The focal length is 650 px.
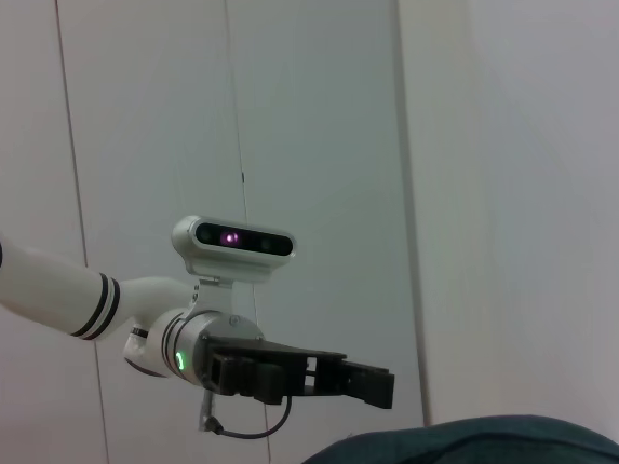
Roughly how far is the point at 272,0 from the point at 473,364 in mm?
843

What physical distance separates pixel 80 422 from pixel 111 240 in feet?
1.27

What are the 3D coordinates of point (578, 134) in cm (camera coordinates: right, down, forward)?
(30.7, -11.2, 74.9)

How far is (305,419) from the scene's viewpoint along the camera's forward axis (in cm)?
142.6

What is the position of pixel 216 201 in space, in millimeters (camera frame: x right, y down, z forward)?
(-195, -65, 1375)

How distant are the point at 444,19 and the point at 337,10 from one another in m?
0.35

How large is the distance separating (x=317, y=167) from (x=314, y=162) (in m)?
0.01

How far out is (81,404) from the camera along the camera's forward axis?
1378 mm

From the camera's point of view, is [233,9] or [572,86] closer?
[572,86]

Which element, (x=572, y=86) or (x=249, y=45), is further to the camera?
(x=249, y=45)

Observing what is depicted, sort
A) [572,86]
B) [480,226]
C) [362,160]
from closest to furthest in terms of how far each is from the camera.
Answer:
[572,86] → [480,226] → [362,160]

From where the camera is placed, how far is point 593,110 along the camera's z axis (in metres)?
0.72

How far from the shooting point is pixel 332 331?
138.7cm

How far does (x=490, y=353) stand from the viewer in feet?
3.39

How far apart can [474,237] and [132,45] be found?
79.9 centimetres

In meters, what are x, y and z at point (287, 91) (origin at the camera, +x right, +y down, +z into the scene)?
(-0.046, -0.300, 1.390)

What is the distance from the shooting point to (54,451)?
1.37 metres

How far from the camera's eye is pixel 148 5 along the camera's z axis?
1.36 m

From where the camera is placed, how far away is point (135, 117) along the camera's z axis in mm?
1354

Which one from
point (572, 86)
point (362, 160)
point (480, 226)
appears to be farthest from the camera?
point (362, 160)

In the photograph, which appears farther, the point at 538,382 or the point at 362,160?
the point at 362,160

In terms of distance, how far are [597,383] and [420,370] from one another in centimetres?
66.6

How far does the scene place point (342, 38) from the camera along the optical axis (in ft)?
4.58
